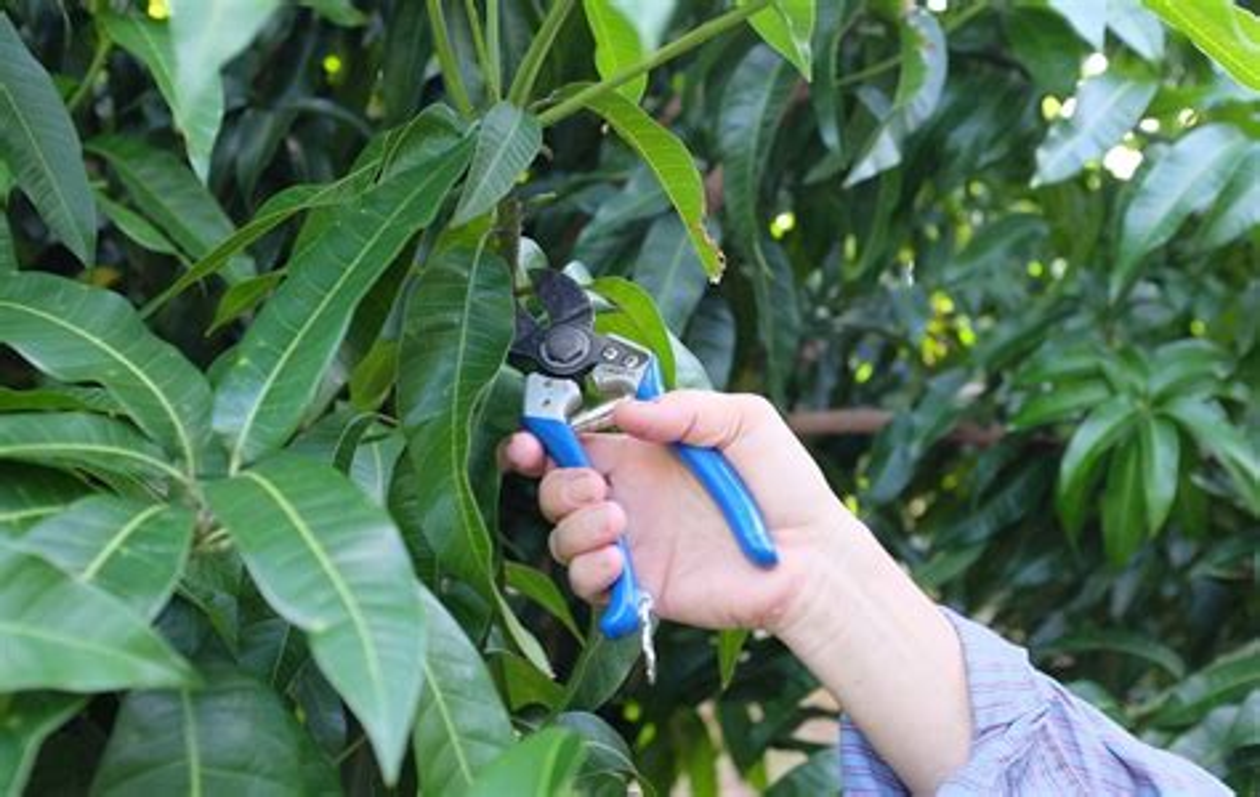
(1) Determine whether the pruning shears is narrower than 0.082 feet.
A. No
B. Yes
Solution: A
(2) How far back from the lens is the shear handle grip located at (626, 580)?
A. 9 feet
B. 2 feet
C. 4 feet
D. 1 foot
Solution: C
